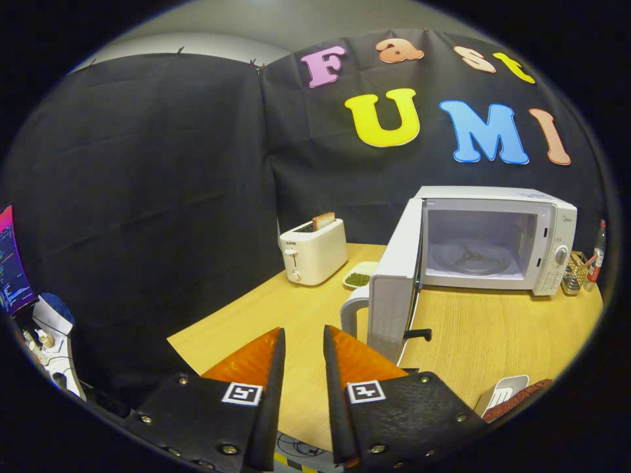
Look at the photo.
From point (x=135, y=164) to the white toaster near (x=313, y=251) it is 26.4 in.
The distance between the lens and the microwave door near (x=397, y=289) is 4.6 in.
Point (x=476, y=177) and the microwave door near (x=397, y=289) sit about 31.4 in from each other.
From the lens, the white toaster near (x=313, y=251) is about 20.8 in away.
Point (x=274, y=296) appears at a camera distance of 21.2 in.
